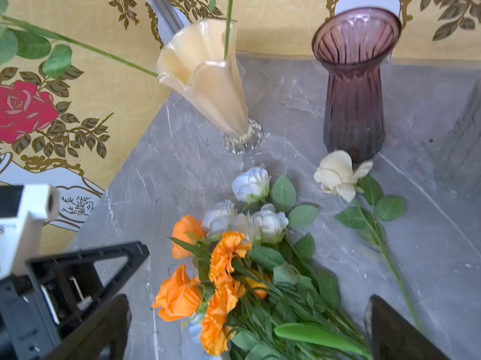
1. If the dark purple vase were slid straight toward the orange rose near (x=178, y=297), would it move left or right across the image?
Left.
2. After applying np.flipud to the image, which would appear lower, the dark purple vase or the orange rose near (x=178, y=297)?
The dark purple vase.
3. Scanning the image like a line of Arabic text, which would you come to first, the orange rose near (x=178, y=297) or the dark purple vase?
The dark purple vase.
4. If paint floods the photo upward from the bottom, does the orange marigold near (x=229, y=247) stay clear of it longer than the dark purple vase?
No.
